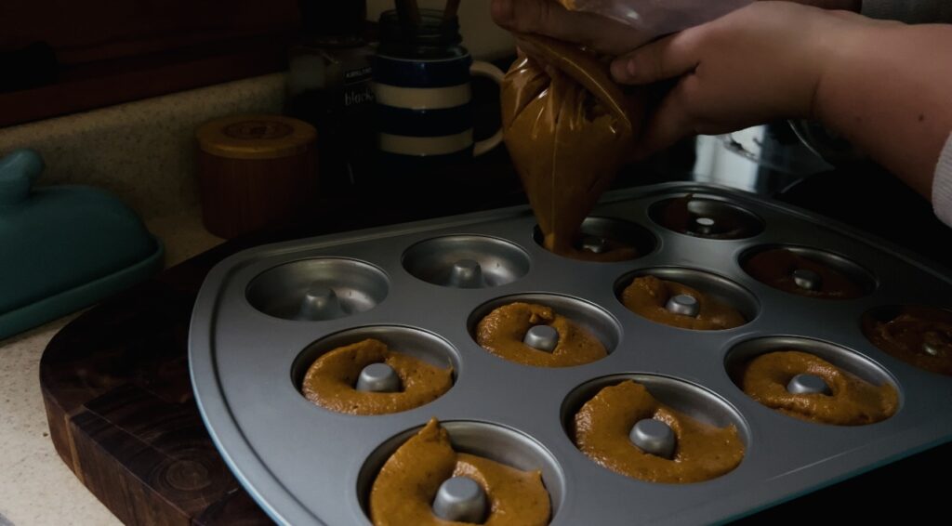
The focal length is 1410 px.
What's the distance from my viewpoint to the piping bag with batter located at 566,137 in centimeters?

85.1

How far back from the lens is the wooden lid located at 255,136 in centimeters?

94.9

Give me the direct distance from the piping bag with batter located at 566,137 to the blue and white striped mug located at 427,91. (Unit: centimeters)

18.4

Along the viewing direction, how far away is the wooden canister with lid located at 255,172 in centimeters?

93.4

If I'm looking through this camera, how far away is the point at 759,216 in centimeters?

97.3

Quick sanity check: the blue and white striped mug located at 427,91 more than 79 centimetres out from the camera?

Yes

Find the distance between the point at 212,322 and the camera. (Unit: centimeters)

79.5

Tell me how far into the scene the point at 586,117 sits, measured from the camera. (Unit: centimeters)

85.0

